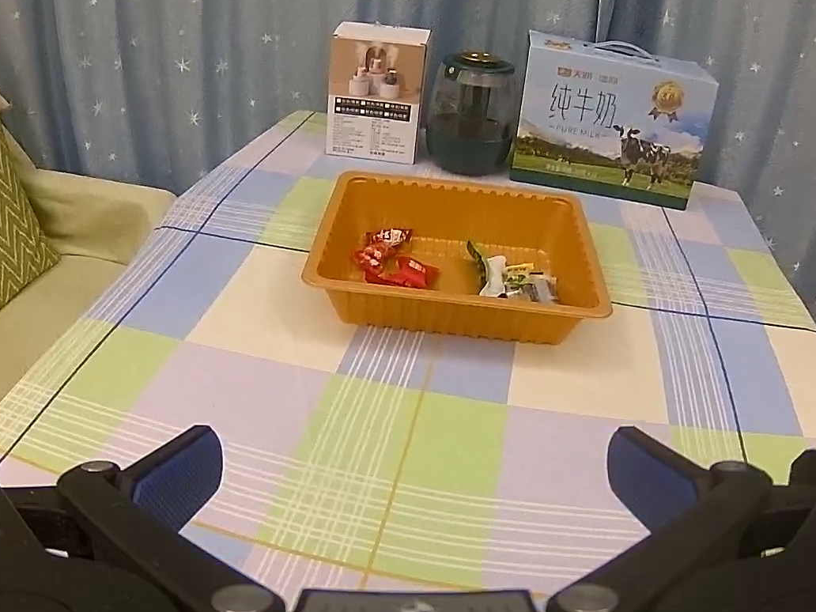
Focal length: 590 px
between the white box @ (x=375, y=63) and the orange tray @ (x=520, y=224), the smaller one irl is the white box.
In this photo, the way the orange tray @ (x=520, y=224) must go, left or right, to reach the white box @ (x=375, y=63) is left.
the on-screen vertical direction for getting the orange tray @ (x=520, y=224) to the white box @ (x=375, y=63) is up
